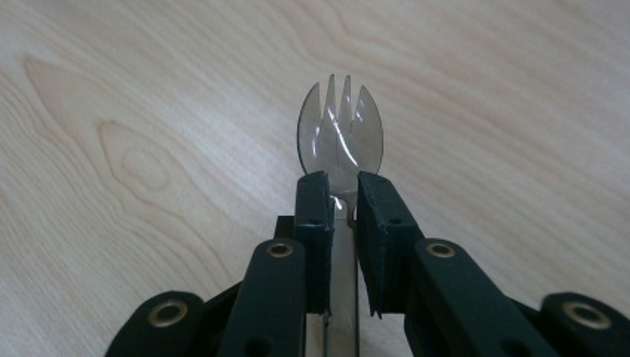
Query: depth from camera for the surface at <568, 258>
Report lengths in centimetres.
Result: 12.6
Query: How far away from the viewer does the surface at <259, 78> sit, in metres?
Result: 0.156
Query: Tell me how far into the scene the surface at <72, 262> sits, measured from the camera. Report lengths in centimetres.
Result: 12.1
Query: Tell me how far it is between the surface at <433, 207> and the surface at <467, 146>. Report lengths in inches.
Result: 1.4
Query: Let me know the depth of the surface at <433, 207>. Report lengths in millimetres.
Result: 133
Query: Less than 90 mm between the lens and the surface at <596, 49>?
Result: no
